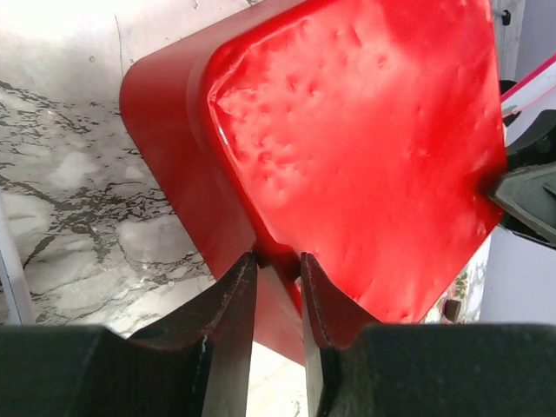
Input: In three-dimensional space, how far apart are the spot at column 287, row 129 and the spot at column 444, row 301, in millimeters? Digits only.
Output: 491
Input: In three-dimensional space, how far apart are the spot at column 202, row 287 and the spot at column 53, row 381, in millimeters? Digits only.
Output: 171
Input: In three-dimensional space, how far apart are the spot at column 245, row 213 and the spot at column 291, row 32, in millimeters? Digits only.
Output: 64
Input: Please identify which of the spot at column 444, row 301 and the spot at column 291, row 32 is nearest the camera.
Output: spot at column 291, row 32
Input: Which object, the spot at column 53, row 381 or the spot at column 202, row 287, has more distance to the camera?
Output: spot at column 202, row 287
